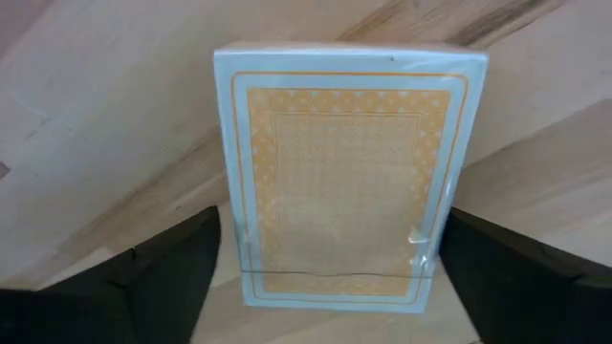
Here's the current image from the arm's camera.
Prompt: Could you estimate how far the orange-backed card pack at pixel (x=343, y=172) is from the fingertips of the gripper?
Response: 3.1 centimeters

